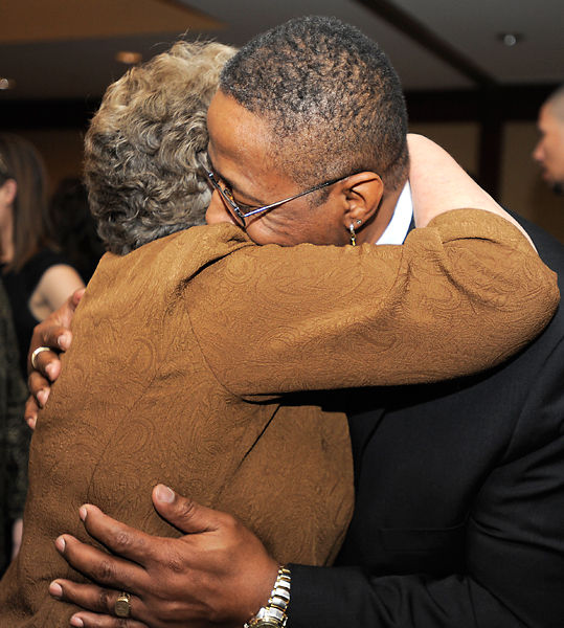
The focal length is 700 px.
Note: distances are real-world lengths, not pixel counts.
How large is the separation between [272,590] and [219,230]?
58 cm

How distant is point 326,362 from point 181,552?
1.28 feet

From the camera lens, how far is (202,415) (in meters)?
1.03

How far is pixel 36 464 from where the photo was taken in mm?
1150

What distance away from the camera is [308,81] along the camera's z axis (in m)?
1.06

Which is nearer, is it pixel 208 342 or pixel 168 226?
pixel 208 342

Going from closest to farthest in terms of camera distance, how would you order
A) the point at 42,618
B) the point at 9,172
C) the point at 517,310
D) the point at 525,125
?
1. the point at 517,310
2. the point at 42,618
3. the point at 9,172
4. the point at 525,125

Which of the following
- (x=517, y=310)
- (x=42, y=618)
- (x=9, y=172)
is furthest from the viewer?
(x=9, y=172)

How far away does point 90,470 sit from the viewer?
1.08 meters

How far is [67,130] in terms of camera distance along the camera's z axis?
10242 millimetres

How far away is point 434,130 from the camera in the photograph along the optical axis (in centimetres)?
880

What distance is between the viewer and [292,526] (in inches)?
46.3

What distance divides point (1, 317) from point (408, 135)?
1622 millimetres

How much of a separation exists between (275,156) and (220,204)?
0.15 meters

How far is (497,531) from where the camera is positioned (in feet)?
3.73

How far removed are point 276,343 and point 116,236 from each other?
440 mm

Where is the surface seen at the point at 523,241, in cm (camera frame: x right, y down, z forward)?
(35, -11, 103)

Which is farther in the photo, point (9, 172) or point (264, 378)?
point (9, 172)

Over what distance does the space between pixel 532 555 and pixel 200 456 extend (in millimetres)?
554

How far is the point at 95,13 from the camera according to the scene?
264 inches

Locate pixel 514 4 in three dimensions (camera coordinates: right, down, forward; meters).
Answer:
(1.80, -2.39, 5.45)

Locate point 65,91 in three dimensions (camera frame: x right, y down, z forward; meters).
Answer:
(-2.95, -3.03, 9.61)

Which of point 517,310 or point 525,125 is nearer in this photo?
point 517,310
